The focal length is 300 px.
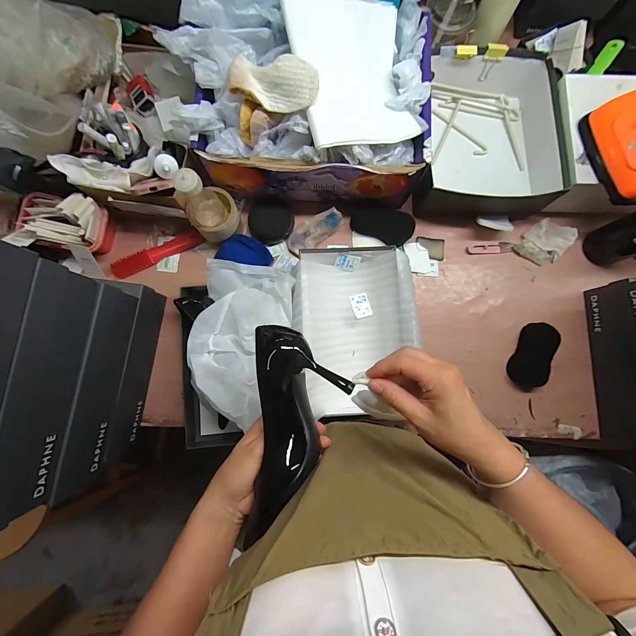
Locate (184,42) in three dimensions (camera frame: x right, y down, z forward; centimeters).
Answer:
(-21.5, -44.1, 48.3)

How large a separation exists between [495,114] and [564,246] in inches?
12.83

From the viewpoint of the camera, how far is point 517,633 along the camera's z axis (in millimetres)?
169

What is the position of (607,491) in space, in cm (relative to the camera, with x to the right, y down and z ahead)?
(67.9, 40.8, 70.4)

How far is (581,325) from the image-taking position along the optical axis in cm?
61.4

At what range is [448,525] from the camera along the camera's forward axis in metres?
0.226

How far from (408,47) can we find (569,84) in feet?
1.053

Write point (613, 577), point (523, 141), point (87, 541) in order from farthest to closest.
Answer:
point (87, 541) > point (523, 141) > point (613, 577)

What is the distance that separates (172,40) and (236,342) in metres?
0.498

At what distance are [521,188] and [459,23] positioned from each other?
1.122 ft

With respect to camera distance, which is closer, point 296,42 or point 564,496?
point 564,496

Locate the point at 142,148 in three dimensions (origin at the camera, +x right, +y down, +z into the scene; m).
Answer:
(-0.331, -0.318, 0.565)

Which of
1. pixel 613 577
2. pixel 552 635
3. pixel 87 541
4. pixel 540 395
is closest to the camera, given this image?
pixel 552 635

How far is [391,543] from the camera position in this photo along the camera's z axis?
0.710 feet

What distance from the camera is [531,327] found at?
0.603 meters

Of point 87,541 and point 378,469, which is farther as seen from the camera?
point 87,541

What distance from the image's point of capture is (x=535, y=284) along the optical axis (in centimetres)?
63.1

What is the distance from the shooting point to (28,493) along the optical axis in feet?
1.165

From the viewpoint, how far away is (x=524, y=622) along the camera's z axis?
0.566ft

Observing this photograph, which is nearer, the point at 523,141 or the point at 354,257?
the point at 354,257

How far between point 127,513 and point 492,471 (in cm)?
144.1

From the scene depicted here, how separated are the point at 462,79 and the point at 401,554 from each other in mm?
842

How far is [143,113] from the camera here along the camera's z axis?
1.972 feet
